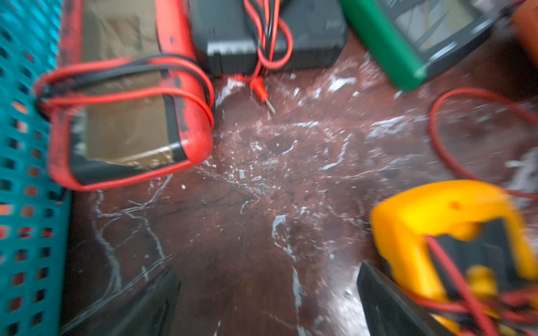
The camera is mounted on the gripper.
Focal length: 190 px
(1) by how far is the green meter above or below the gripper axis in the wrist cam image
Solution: up 0.107 m
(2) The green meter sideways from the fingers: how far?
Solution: right 0.117 m
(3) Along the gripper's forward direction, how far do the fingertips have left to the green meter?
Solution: around 0.110 m
